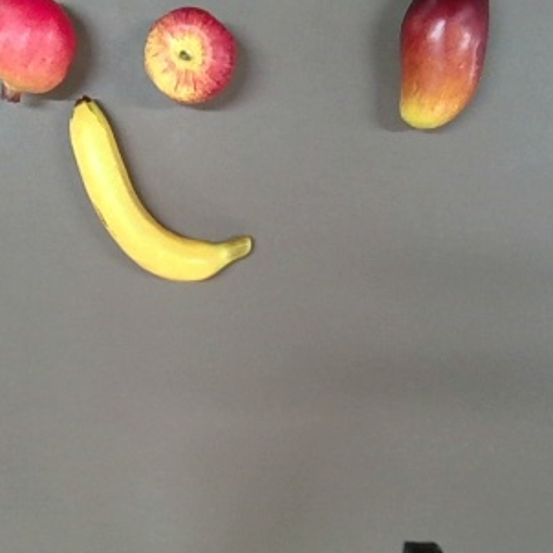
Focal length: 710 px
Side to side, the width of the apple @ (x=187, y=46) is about 6.9cm.
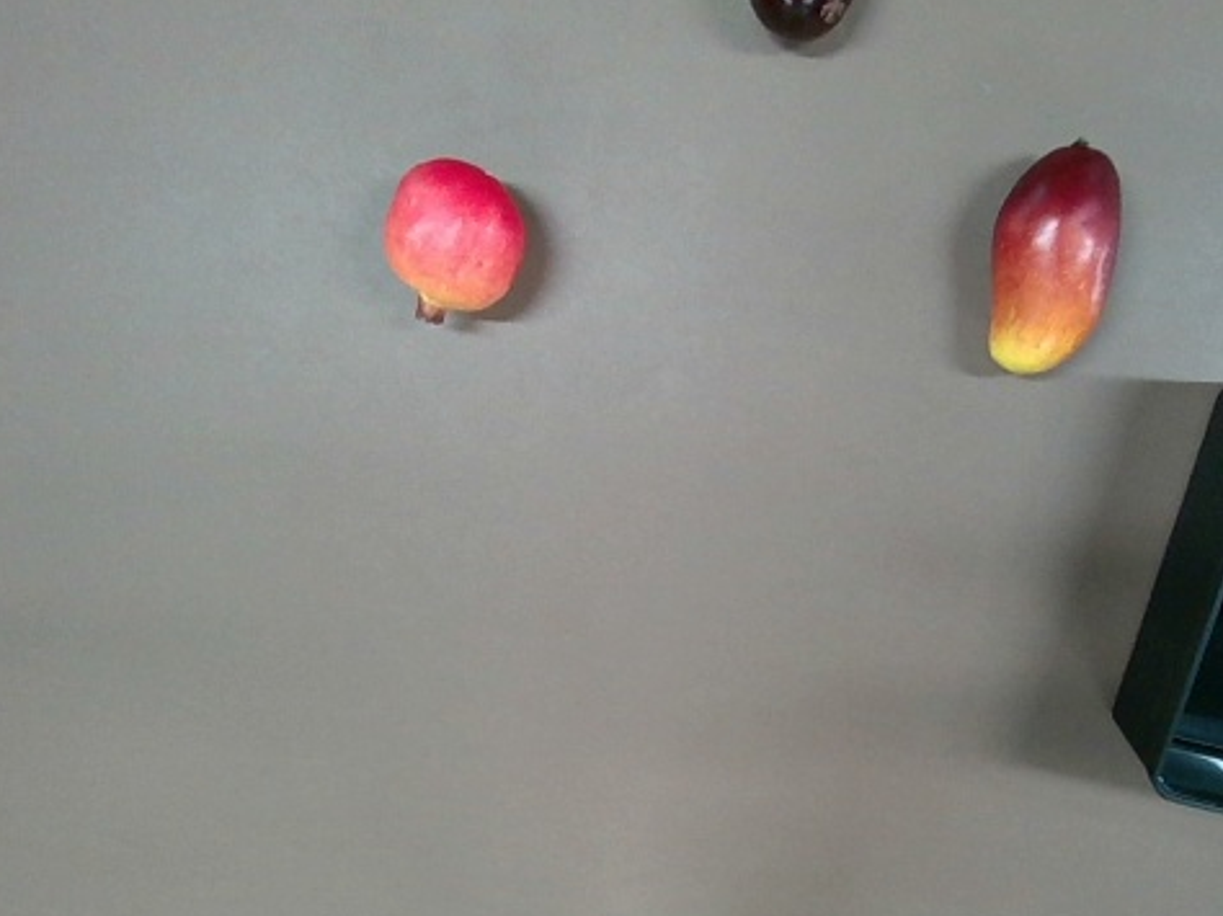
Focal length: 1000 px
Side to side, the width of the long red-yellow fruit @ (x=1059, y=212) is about 6.4cm.
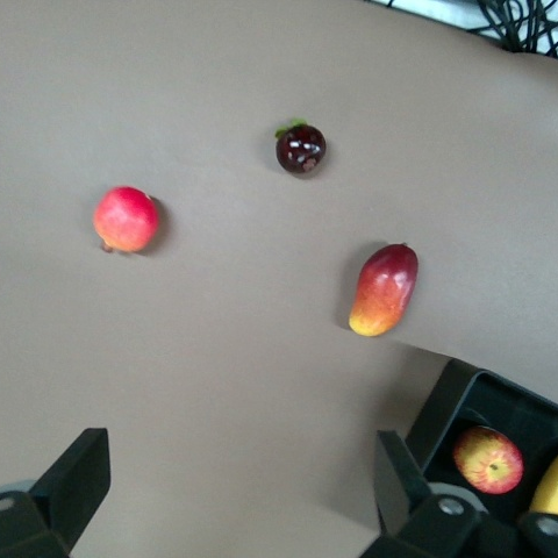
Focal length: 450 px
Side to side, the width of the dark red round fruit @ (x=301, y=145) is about 5.9cm.
